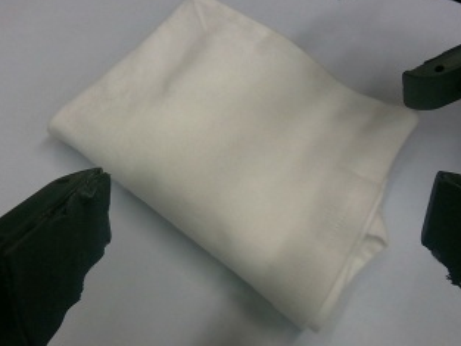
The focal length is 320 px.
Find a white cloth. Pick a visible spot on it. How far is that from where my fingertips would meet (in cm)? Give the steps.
Where the fingertips would meet: pixel (264, 175), depth ~ 11.2 cm
White cloth: pixel (252, 149), depth ~ 16.7 cm
Forward = object depth - fingertip depth = 16.7 - 11.2 = 5.5 cm
Right of the fingertips ~ -0.1 cm
Down from the fingertips ~ -1.2 cm
Straight-line distance = sqrt(forward**2 + right**2 + down**2) = sqrt(5.5**2 + (-0.1)**2 + (-1.2)**2) = 5.6 cm
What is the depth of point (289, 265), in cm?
14.0
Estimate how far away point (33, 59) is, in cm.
22.7
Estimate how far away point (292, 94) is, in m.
0.188
